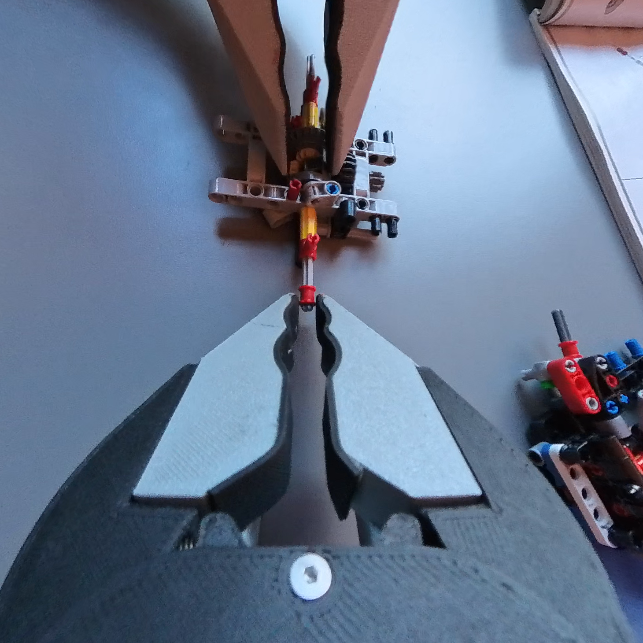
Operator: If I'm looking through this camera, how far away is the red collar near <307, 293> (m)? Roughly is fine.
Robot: 0.15
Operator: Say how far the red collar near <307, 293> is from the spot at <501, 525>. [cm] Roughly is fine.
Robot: 10
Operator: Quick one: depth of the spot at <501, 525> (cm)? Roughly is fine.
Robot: 6
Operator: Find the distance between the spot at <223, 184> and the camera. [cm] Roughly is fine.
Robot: 15
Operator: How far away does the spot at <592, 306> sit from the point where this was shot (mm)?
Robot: 192
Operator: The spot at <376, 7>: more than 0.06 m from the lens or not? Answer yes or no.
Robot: Yes.
